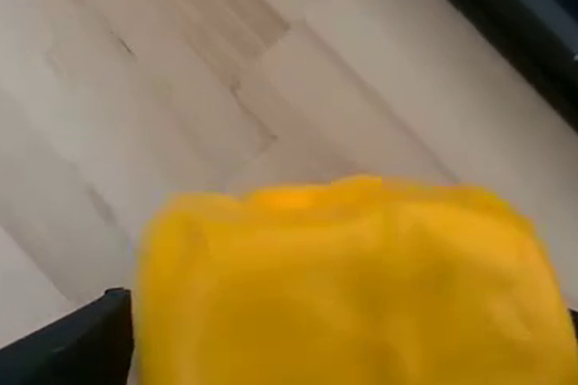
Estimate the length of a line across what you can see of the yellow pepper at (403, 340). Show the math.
Physical size: about 6.9 cm
Edges: (136, 340), (577, 340)
Size in the image = 577 - 136 = 441 px
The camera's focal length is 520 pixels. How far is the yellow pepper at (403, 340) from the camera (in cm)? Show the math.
Distance from the camera = focal length * physical size / size in the image = 520 * 6.9 / 441 = 8.1 cm
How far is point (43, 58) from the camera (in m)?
0.14
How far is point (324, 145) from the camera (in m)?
0.14
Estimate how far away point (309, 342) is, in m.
0.07
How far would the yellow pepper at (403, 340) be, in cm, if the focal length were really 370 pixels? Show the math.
Distance from the camera = focal length * physical size / size in the image = 370 * 6.9 / 441 = 5.8 cm
